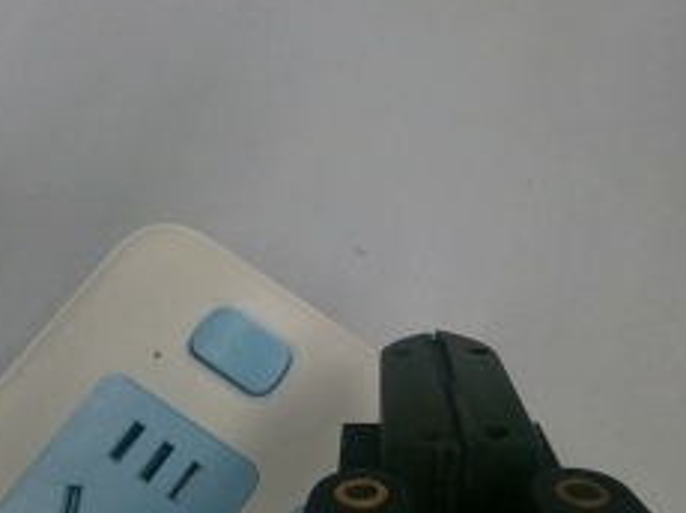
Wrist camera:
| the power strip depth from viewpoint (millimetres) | 116 |
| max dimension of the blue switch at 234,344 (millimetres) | 19 |
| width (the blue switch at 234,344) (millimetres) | 12 |
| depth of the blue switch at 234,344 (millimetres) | 124 |
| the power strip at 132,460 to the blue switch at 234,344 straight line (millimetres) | 28 |
